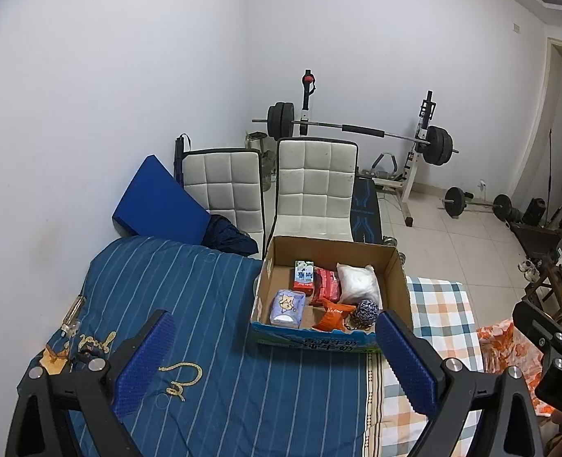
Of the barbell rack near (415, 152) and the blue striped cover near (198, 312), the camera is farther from the barbell rack.
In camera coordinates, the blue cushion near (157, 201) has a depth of 0.840 meters.
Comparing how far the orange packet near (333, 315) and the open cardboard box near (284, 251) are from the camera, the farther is the open cardboard box.
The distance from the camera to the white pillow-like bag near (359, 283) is 0.556 meters.
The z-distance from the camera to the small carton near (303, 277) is 0.606 meters.
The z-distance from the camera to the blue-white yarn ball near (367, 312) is 0.512 meters.
